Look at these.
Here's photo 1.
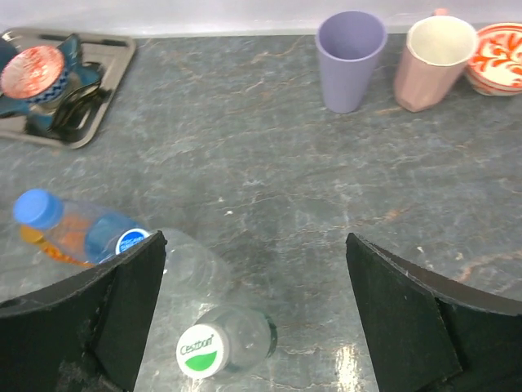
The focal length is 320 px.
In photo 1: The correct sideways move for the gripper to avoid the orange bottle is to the right.
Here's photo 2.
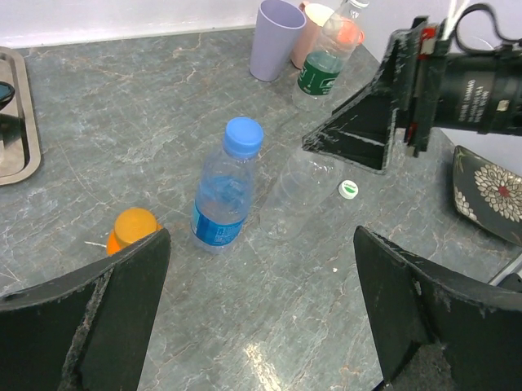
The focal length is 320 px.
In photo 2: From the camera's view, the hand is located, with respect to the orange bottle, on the right.
